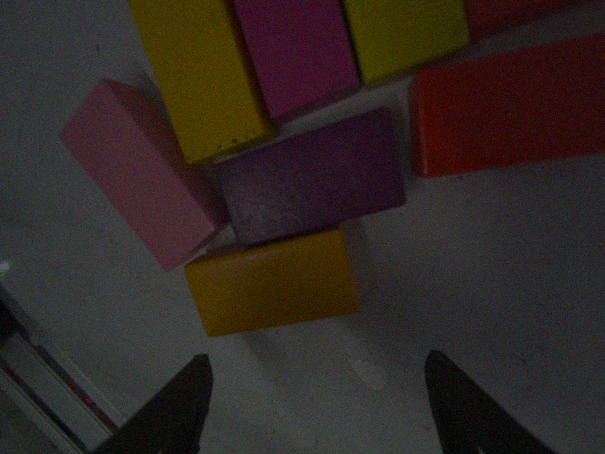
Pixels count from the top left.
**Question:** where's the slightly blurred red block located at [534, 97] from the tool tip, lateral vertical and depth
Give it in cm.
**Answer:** right 5.8cm, up 8.5cm, forward 1.3cm

